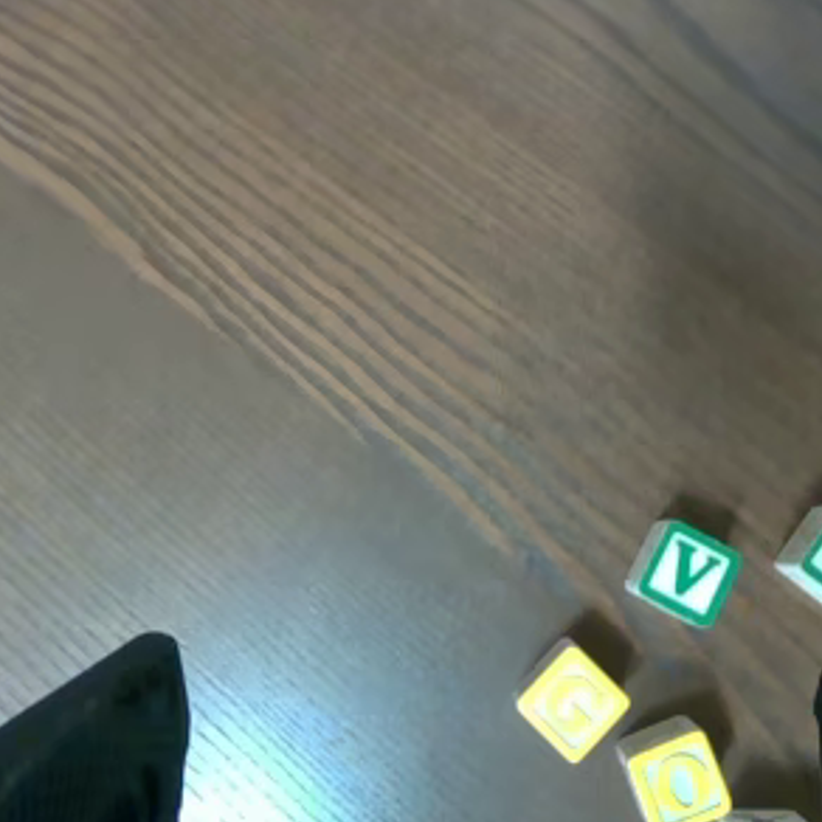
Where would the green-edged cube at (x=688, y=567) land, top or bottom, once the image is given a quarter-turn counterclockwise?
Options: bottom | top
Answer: top
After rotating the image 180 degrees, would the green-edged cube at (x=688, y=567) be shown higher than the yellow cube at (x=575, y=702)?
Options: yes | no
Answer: no
